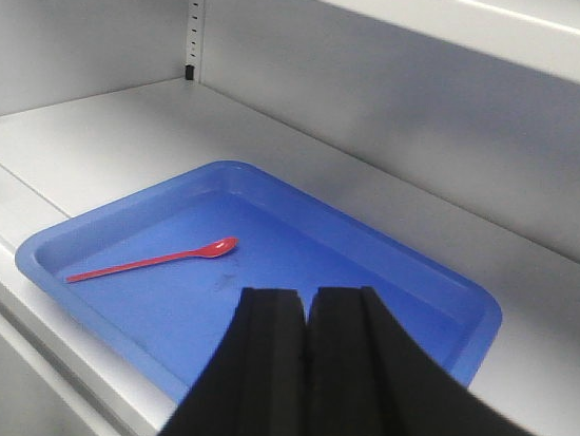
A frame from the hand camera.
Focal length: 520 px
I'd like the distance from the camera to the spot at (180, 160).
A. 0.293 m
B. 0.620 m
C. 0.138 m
B
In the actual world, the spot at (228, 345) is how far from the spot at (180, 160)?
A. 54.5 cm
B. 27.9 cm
A
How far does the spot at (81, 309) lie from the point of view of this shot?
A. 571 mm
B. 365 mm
B
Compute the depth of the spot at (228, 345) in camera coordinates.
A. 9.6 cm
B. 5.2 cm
A
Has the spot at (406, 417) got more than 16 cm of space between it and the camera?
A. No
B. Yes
A
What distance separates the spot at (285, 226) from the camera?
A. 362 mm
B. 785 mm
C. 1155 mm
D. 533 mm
D
